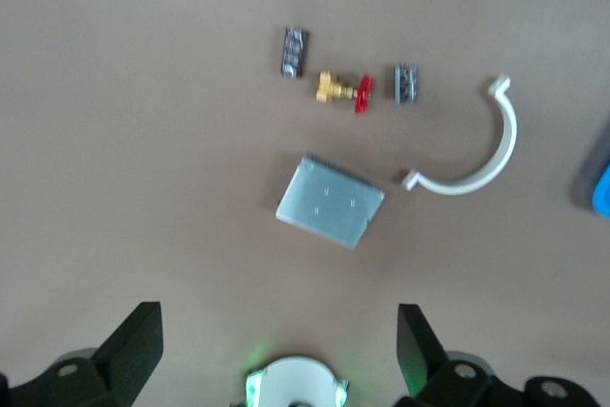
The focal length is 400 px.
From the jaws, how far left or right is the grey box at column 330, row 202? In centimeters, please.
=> 5 cm right
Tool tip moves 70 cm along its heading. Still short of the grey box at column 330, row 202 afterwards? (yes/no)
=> No
